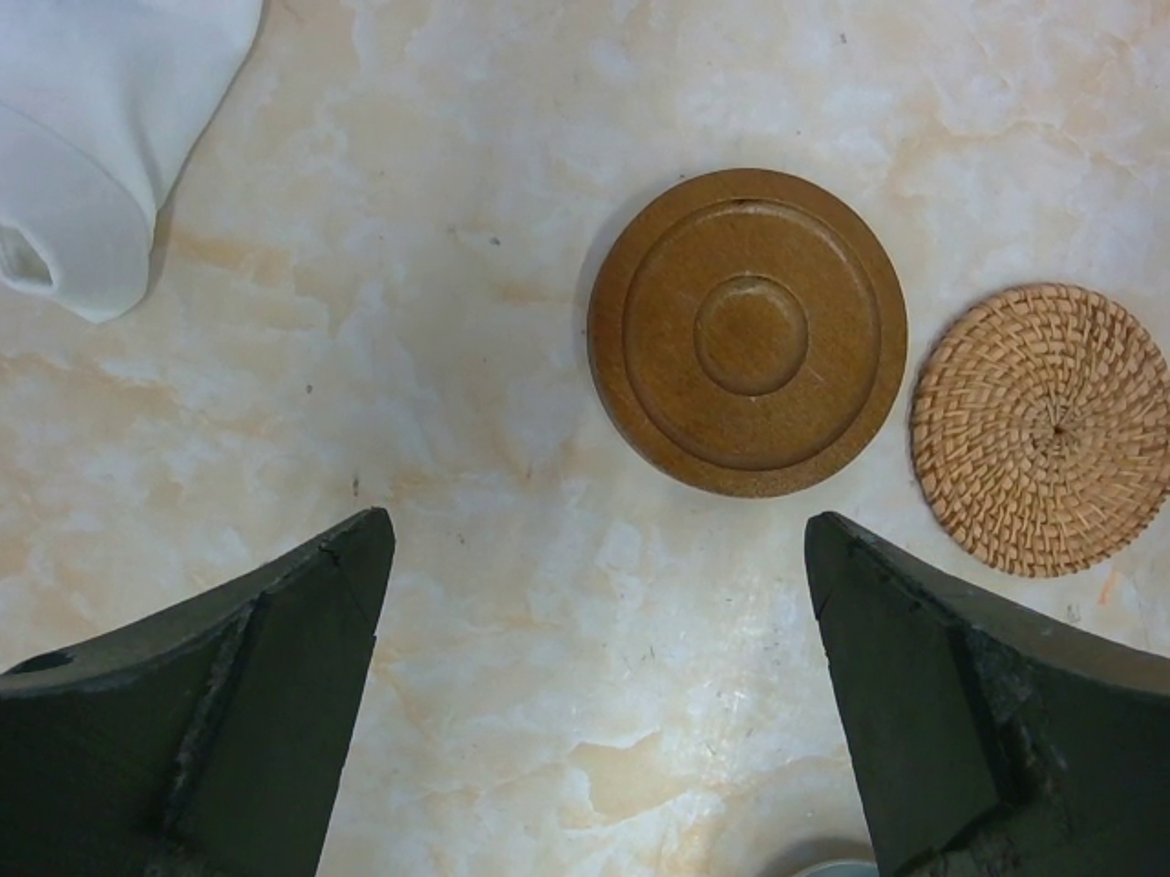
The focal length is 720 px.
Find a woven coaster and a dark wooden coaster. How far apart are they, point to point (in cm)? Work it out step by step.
Woven coaster: pixel (1039, 428), depth ≈ 25.6 cm
Dark wooden coaster: pixel (750, 333), depth ≈ 24.1 cm
Gap across the image ≈ 11.3 cm
Depth gap = 25.6 - 24.1 = 1.5 cm
Distance = √(gap across the image² + depth gap²) = √(11.3² + 1.5²) = 11.4 cm
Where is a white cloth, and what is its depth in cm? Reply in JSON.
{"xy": [92, 128], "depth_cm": 19.9}
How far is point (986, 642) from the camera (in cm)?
8.1
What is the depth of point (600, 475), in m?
0.241
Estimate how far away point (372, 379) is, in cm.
23.1
